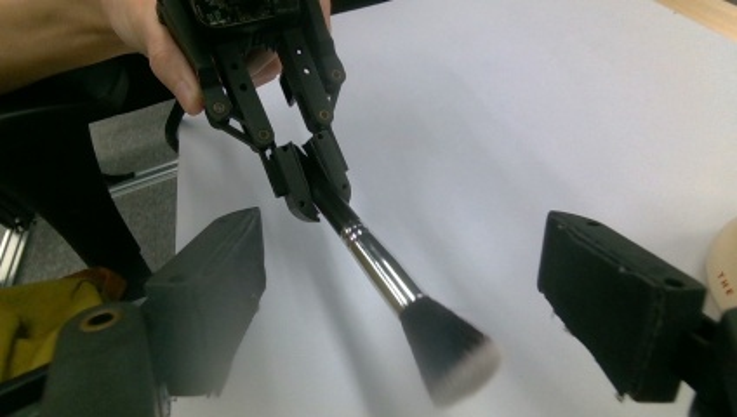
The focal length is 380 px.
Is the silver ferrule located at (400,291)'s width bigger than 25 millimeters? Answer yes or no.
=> No
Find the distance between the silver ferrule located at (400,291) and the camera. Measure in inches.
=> Somewhere near 5.2 inches.
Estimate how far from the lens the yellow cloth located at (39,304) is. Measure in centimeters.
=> Roughly 34.4 centimeters from the viewpoint.
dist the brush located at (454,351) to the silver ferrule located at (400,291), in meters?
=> Close to 0.029 meters.
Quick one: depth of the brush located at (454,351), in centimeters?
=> Roughly 11.2 centimeters.
